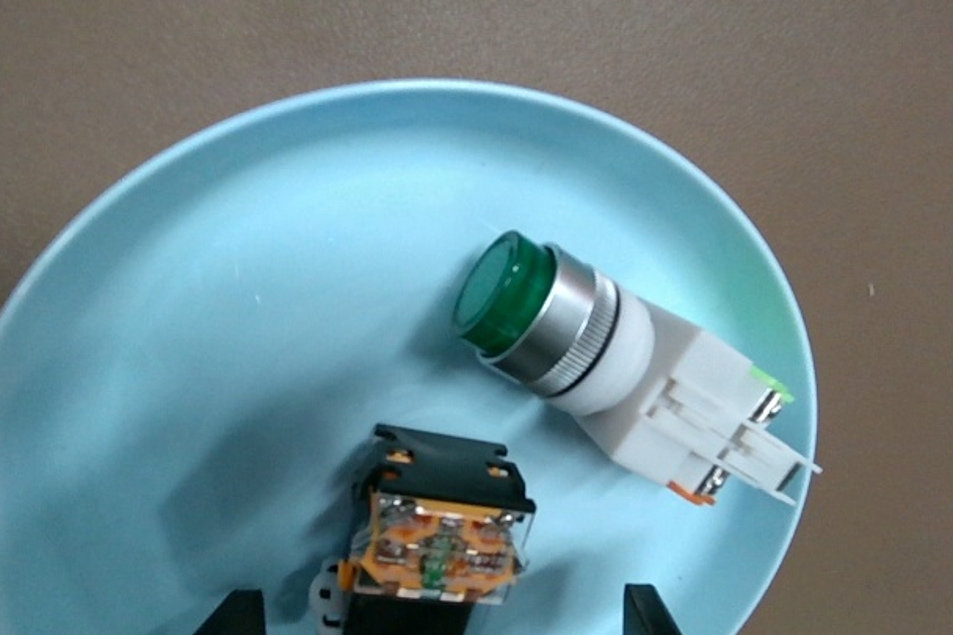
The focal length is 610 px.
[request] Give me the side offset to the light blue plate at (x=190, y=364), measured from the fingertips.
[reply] Left: 0.050 metres.
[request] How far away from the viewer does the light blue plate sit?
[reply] About 0.124 metres.
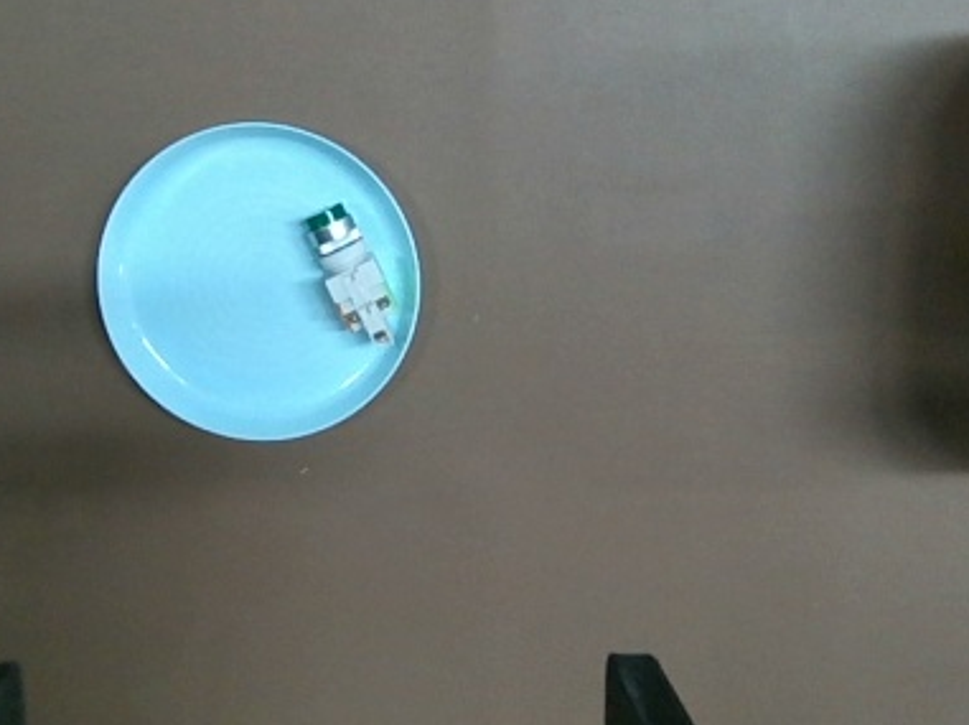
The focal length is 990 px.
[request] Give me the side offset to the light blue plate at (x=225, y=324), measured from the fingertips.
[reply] Left: 0.083 metres.
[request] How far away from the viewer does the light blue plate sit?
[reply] About 0.580 metres.
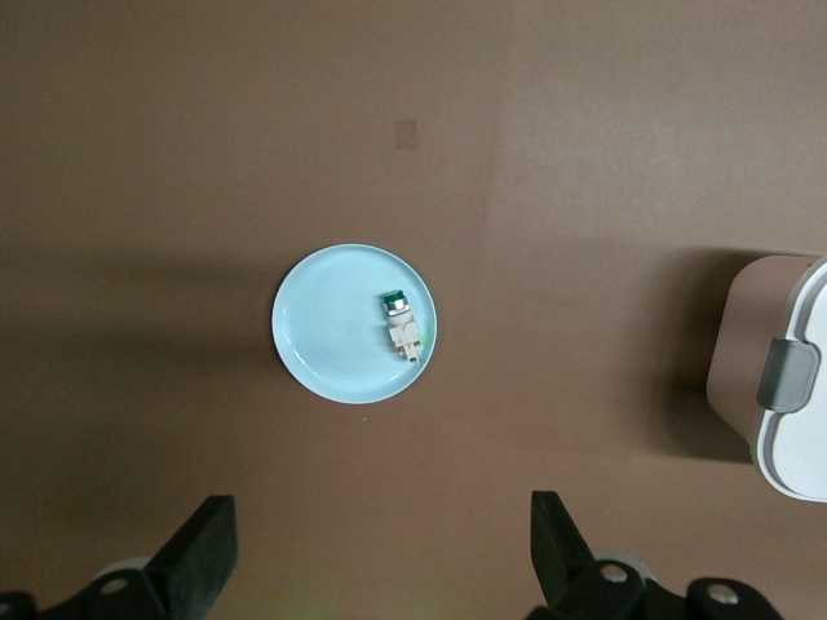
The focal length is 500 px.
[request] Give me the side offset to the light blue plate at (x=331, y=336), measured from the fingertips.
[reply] Left: 0.090 metres.
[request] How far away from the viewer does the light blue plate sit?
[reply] About 0.577 metres.
